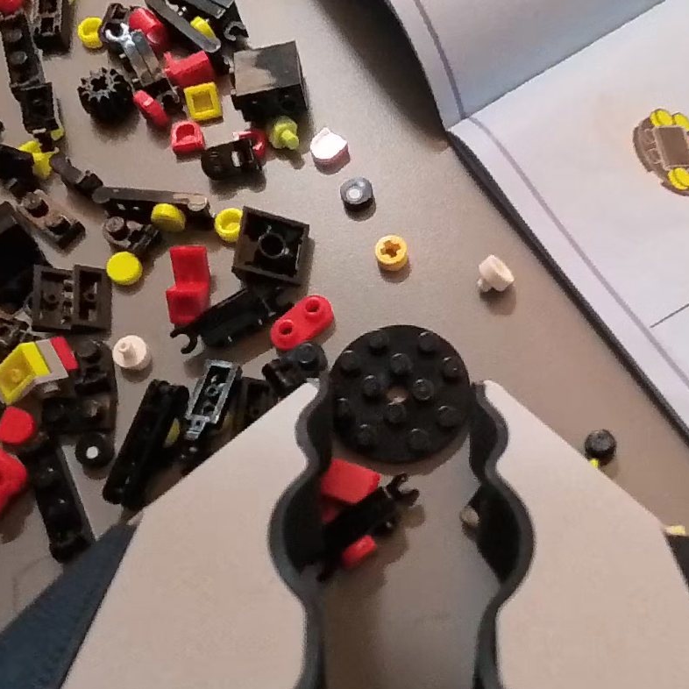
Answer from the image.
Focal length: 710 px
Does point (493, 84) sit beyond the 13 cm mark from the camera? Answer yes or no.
yes
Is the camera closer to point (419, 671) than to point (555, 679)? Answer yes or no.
no
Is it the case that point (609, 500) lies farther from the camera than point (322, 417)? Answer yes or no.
no
